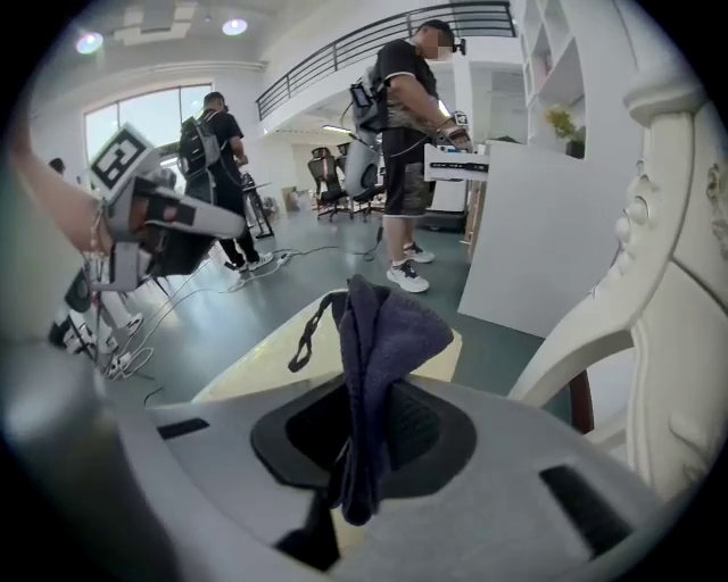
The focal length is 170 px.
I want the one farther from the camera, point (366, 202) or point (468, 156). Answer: point (366, 202)
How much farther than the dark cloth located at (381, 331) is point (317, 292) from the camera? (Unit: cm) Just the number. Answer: 98.0
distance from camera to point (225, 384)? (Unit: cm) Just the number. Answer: 16.3
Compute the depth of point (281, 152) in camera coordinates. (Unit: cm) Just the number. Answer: 439.1
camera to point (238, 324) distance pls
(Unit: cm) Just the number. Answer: 86.2
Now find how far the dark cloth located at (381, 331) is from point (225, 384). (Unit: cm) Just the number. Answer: 22.4
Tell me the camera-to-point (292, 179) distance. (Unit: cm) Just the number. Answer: 503.5
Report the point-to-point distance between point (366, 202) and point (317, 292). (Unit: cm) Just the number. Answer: 222.3
